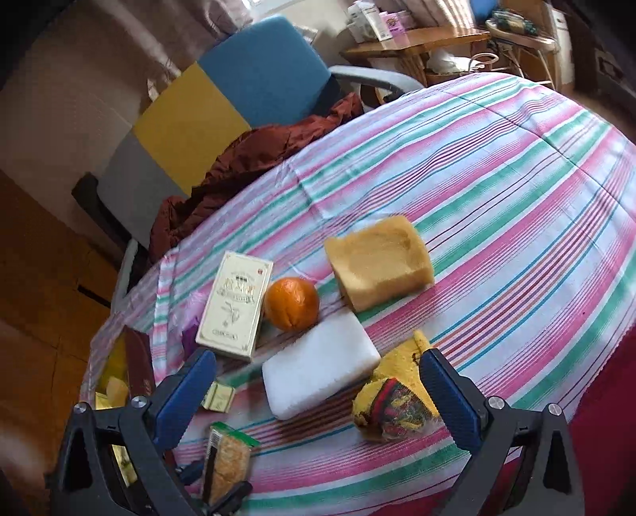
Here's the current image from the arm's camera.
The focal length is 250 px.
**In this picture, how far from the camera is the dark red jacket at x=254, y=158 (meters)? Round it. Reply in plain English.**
About 0.48 m.

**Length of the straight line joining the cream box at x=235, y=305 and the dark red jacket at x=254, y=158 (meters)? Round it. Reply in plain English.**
Close to 0.40 m.

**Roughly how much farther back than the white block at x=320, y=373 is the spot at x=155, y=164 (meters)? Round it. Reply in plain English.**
Just about 0.57 m.

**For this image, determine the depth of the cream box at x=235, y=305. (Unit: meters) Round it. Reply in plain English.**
I'd estimate 0.21 m.

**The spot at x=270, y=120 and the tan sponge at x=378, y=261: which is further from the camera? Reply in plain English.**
The spot at x=270, y=120 sits farther back.

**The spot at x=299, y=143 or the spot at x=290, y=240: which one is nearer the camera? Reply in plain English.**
Closer: the spot at x=290, y=240

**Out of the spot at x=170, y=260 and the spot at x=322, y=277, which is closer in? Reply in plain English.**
Closer: the spot at x=322, y=277

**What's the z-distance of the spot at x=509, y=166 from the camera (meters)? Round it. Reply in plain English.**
It's roughly 0.19 m from the lens.

